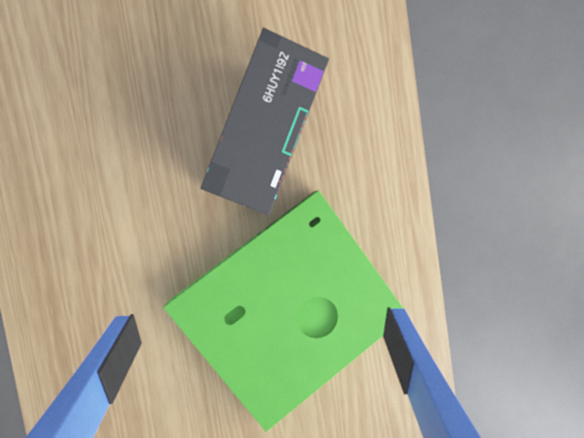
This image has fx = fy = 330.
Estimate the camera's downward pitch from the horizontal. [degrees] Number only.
81
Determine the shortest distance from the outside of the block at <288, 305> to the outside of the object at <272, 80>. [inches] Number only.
0.5
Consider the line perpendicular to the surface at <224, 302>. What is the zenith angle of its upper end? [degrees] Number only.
0
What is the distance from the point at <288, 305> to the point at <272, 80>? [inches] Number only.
7.4
